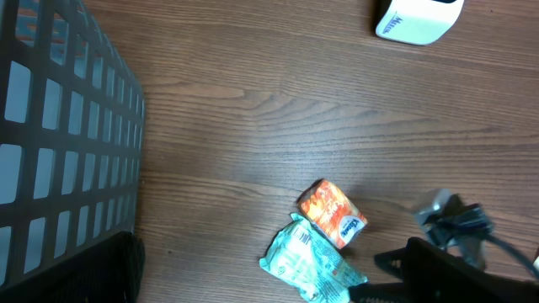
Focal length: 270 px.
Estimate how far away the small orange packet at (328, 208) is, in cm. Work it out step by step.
Physical size ~ 8.2 cm
Opposite edges: (309, 189), (355, 235)
Size in pixels = sqrt((355 - 309)**2 + (235 - 189)**2) = 65 px
Depth = focal length * physical size / size in pixels = 270 * 8.2 / 65 = 34.1 cm
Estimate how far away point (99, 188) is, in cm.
21.0
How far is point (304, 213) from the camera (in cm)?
34.6
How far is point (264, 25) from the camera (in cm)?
37.7
